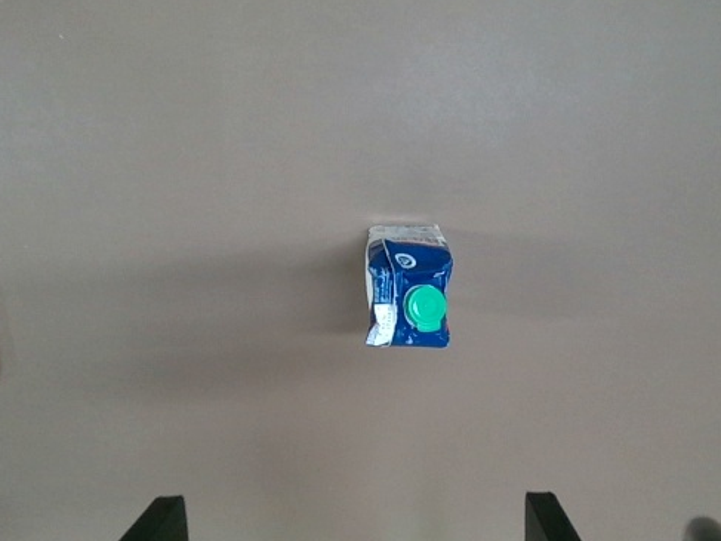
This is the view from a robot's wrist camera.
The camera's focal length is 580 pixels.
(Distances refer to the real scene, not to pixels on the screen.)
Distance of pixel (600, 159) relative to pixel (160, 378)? 0.548 meters
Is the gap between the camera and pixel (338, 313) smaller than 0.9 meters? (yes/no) yes
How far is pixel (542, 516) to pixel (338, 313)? 0.519 meters
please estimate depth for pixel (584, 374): 0.645 meters
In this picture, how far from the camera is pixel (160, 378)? 0.670 meters
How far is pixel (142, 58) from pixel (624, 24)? 0.491 meters
